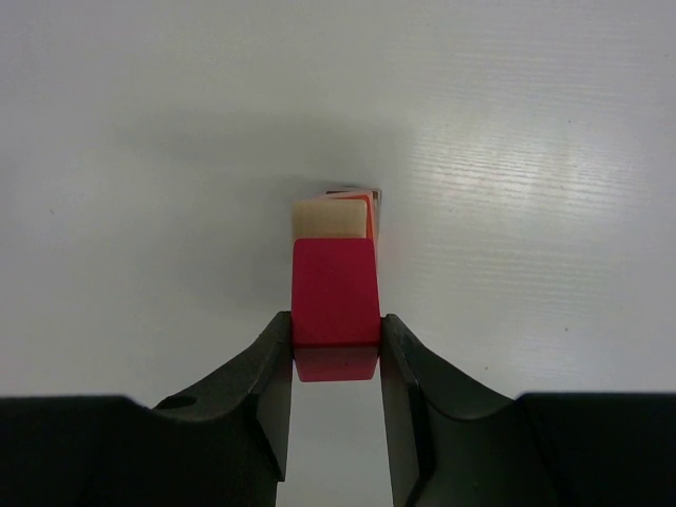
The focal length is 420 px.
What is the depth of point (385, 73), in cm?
28.9
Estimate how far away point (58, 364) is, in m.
0.373
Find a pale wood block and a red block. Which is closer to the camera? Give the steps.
Pale wood block: at (318, 217), depth: about 16.4 cm
Red block: at (334, 289), depth: about 14.4 cm
Comparison: 14.4 < 16.4
Closer to the camera: red block
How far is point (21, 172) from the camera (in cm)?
33.6
